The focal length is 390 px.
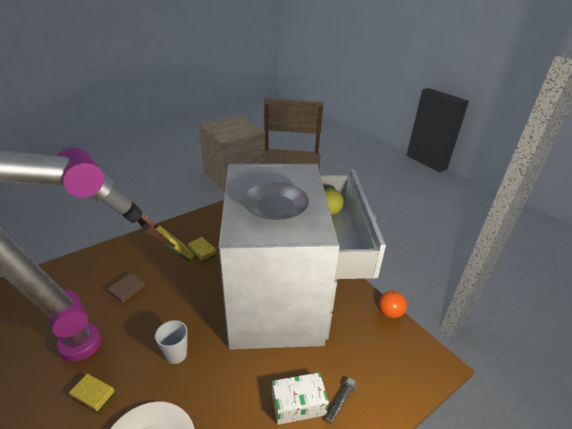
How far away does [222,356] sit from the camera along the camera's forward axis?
107.0 cm

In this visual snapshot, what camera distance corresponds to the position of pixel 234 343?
1.074 m

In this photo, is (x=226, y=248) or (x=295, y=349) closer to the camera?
(x=226, y=248)

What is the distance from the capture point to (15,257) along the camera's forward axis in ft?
2.711

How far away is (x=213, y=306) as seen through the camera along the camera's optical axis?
1211 millimetres

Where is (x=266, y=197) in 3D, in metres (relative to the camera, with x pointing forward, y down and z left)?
(1.028, -0.046, 0.051)

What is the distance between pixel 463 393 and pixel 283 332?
134.6cm

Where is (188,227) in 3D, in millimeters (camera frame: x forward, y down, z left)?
(1522, 51, 385)

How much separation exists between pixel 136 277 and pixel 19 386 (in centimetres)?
41.2

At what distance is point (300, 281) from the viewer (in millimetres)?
944

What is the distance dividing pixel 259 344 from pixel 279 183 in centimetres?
45.3

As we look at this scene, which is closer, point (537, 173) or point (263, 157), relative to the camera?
point (537, 173)

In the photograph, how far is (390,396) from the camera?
0.992 metres

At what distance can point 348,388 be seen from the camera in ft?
3.217

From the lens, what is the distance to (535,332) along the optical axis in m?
2.216

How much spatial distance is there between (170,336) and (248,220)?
16.09 inches

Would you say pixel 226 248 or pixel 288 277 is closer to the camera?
pixel 226 248
